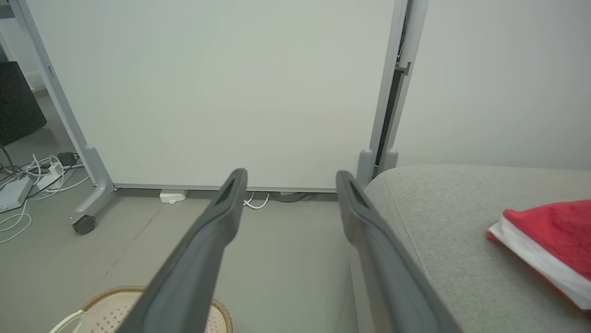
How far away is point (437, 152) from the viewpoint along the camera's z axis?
702 millimetres

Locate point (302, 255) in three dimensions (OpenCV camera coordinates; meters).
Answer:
(0.030, 0.263, 0.666)

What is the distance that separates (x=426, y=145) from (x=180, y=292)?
2.575ft

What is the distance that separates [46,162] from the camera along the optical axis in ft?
3.403

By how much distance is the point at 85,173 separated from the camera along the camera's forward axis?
1047 millimetres

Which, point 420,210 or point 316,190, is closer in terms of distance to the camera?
point 420,210

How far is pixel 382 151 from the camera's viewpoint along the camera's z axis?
0.731 m

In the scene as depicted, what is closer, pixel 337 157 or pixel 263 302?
pixel 263 302

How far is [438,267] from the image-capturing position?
0.824 feet

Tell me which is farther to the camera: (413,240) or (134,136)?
(134,136)

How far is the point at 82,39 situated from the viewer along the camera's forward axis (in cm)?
58.1

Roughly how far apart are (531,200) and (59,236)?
1221 millimetres

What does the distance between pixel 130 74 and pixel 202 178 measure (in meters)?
0.381

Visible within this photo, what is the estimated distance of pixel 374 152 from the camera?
72.1 centimetres

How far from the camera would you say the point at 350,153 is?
726mm

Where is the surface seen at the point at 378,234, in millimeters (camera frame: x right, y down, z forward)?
(29, 23, 75)

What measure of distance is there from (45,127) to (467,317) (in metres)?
2.550

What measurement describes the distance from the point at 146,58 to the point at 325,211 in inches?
28.45

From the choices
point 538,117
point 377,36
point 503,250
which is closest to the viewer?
point 503,250

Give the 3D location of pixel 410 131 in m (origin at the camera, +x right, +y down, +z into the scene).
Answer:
(0.357, -0.106, 0.672)

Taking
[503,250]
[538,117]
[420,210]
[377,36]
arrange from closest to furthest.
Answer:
[503,250] → [420,210] → [377,36] → [538,117]

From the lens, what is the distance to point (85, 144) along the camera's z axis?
0.758m

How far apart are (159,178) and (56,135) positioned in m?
1.370
